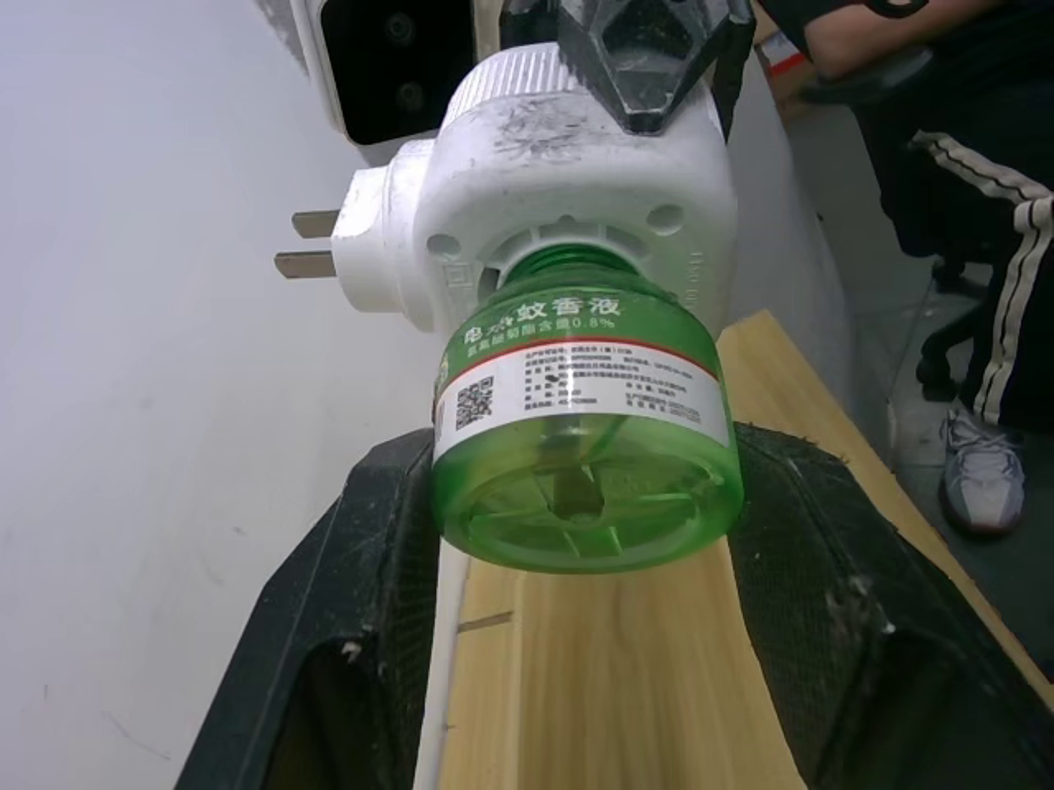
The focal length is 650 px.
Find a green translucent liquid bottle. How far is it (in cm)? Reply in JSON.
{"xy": [587, 460], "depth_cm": 7.2}
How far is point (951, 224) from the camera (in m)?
0.88
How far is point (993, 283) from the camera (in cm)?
84.9
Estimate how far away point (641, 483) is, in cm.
7.6
